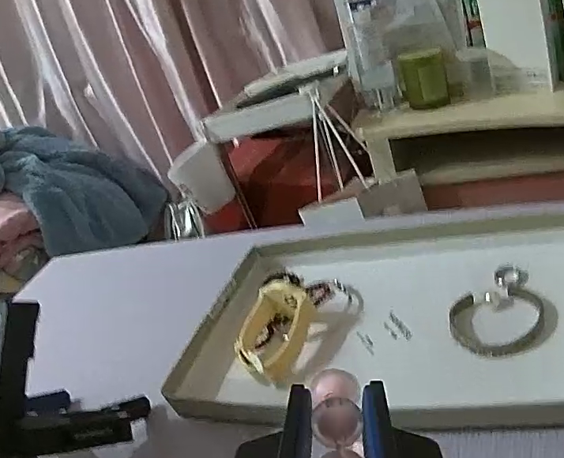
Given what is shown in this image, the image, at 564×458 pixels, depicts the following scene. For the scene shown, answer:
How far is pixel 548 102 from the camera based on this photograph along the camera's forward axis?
66.1 centimetres

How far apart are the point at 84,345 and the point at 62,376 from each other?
4.6 centimetres

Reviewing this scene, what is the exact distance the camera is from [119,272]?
616mm

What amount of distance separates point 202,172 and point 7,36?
1027 mm

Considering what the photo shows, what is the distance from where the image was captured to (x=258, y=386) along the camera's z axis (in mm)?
344

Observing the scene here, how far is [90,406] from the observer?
39.5cm

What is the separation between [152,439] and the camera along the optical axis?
1.096 ft

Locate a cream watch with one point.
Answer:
(272, 336)

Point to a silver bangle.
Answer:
(501, 320)

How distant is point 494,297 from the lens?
326mm

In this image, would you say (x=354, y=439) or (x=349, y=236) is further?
(x=349, y=236)

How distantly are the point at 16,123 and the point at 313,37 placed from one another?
3.437 feet

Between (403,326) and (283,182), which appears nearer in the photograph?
(403,326)

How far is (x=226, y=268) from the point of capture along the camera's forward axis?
1.700 feet

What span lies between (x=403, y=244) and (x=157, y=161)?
3.501 ft

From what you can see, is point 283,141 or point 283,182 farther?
point 283,141

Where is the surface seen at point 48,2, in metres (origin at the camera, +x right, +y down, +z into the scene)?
(-0.699, -0.675, 1.212)

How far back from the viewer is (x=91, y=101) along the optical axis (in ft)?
4.46

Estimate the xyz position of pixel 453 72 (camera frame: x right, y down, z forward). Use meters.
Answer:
(0.279, -0.268, 0.751)
